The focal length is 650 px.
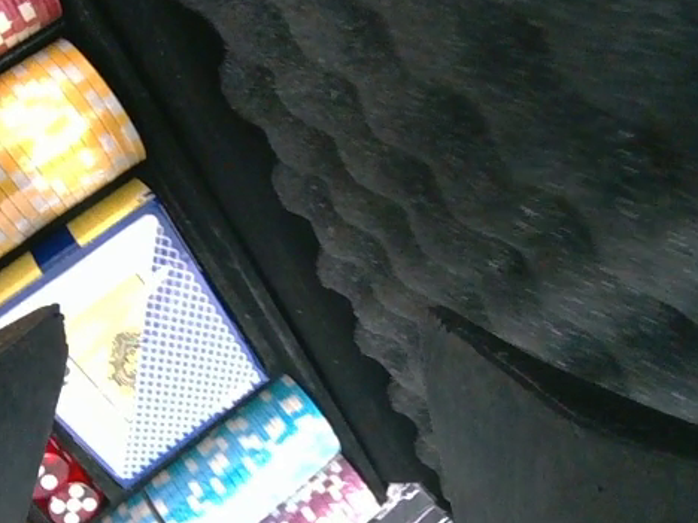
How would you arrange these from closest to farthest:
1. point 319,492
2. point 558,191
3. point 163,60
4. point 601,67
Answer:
point 601,67 → point 558,191 → point 163,60 → point 319,492

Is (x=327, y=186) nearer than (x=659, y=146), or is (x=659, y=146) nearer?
(x=659, y=146)

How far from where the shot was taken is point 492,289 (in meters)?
0.147

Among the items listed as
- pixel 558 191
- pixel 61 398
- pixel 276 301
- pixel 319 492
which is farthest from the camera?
pixel 319 492

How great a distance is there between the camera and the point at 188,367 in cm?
21.4

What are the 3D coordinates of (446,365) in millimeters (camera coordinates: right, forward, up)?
(19, 135, -21)

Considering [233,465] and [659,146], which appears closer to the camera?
[659,146]

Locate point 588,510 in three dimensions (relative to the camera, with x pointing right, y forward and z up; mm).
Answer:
(28, 82, -29)

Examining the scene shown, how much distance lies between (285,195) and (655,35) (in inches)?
5.01

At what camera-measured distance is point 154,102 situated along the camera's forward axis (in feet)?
0.563

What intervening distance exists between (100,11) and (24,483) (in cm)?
11.4

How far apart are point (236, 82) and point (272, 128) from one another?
0.016 m

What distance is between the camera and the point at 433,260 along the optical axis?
0.522 feet

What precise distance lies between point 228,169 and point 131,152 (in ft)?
0.101

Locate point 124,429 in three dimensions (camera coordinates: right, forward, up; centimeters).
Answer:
(-7.5, 20.9, -5.6)

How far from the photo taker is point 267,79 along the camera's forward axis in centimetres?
16.3

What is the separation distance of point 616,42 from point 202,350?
0.165 metres

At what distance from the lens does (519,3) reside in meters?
0.091

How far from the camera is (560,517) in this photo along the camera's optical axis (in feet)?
0.293

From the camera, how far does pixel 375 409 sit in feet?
0.846

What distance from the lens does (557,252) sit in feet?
0.401

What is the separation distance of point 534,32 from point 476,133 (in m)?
0.026
